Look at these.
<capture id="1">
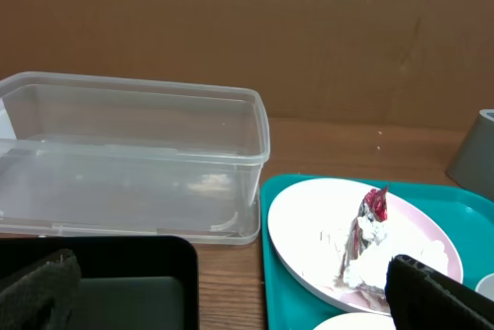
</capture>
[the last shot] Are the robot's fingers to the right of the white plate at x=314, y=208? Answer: no
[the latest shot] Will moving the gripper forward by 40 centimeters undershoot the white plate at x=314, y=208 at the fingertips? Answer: no
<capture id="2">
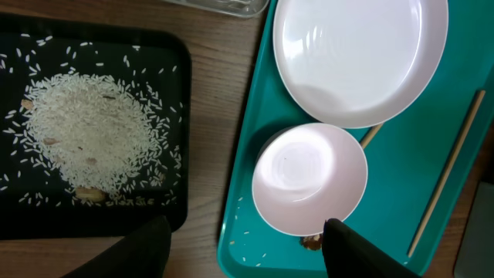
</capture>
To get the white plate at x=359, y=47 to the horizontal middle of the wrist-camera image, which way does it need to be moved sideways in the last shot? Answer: left
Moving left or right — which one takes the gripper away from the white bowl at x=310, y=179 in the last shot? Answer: left
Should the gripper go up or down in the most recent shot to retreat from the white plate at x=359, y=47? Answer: down
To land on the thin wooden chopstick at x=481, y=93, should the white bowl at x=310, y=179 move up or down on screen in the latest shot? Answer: up
